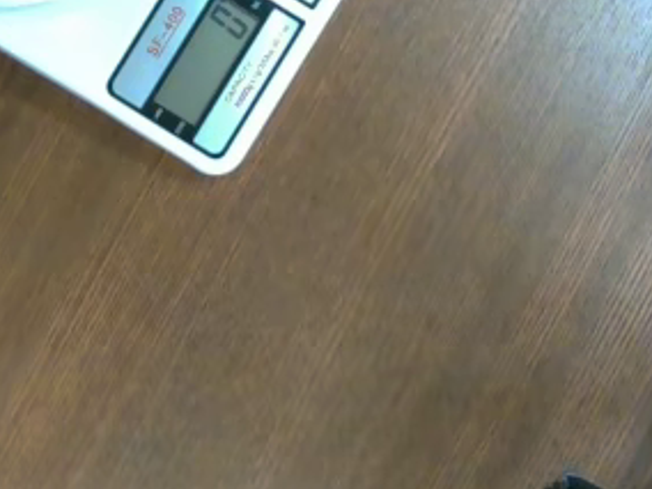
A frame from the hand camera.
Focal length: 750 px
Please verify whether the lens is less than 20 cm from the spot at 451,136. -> Nope.
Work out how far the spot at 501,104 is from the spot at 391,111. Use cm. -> 4.6 cm.
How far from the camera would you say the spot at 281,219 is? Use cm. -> 31.9 cm.
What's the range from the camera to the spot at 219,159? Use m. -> 0.301 m.
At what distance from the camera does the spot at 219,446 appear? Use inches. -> 12.3 in.
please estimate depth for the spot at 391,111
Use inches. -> 12.8 in.
